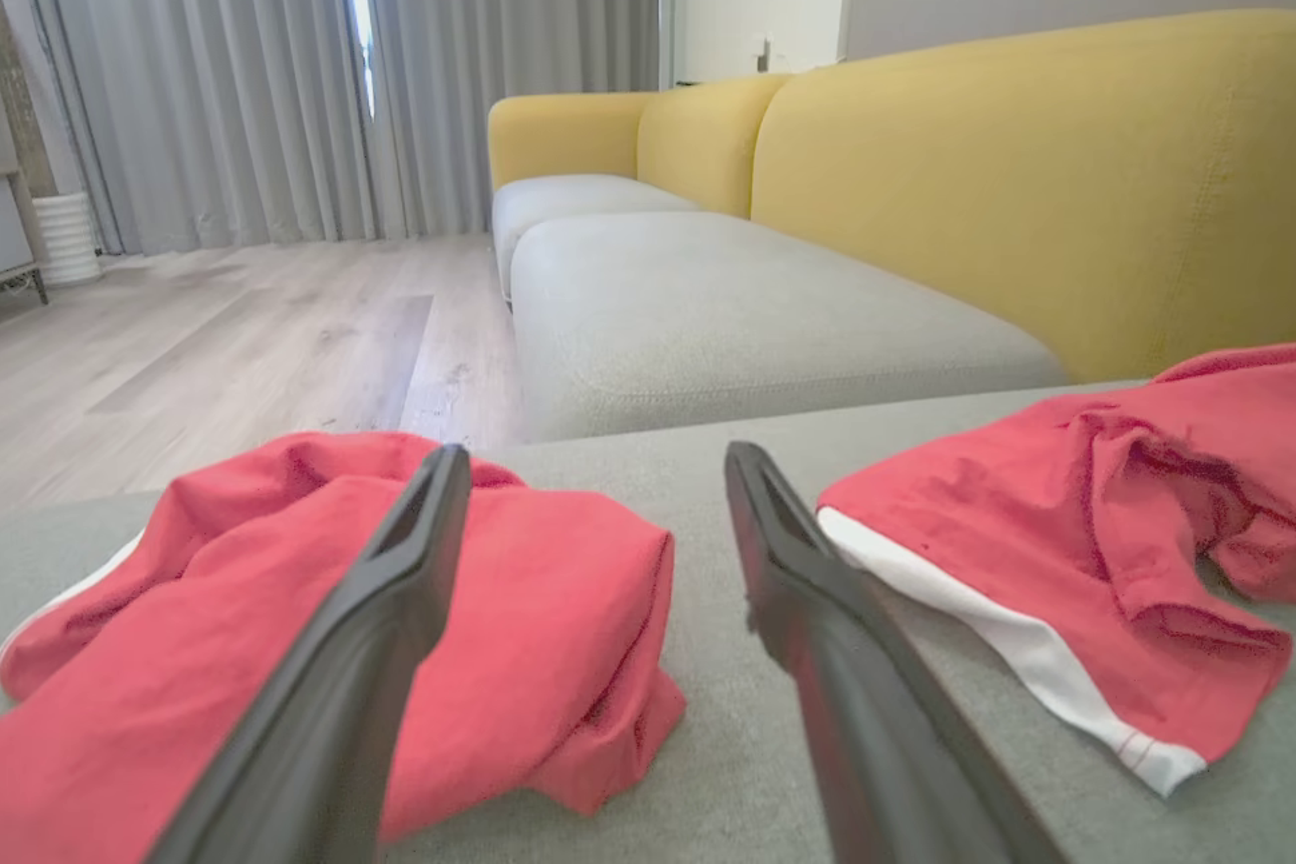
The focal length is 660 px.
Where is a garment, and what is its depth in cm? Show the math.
Pixel: (1261, 465)
Opposite edges: (1105, 393), (1235, 740)
Span in pixels = sqrt((1235 - 1105)**2 + (740 - 393)**2) = 371 px
Actual span ~ 14.9 cm
Depth = focal length * actual span / span in pixels = 660 * 14.9 / 371 = 26.5 cm
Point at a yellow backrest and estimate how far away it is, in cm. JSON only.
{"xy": [1136, 180], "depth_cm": 64.7}
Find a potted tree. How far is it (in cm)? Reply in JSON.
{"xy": [62, 218], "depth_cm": 248.7}
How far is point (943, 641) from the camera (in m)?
0.250
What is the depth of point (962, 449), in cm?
30.8
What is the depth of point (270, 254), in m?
3.079
